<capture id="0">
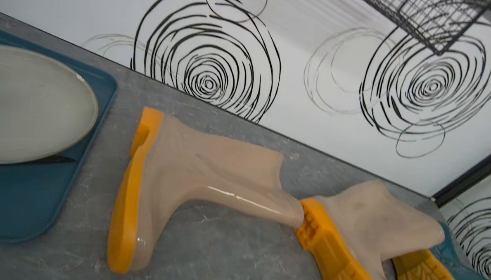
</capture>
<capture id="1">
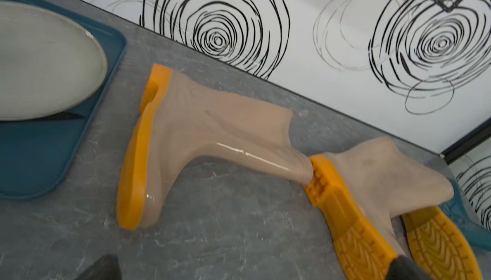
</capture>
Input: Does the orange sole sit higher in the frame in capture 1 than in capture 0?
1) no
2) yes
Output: 2)
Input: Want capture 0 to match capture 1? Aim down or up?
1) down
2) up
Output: 1)
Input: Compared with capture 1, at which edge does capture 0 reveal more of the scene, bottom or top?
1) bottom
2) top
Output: 2)
